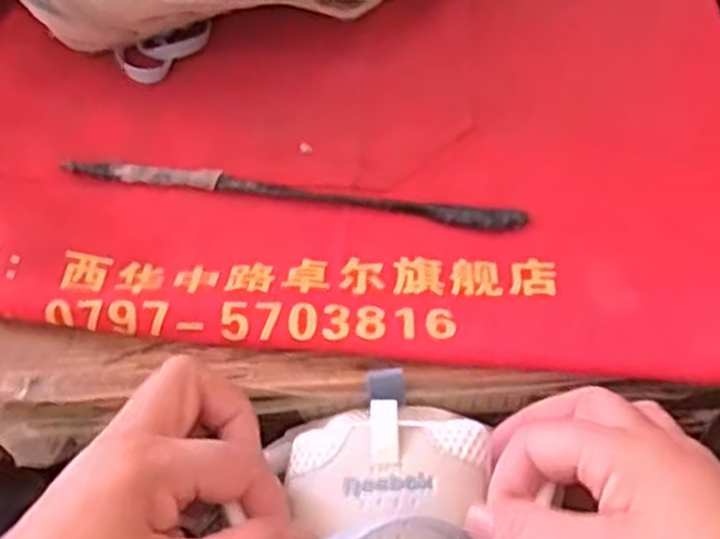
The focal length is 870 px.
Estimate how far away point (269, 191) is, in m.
0.435
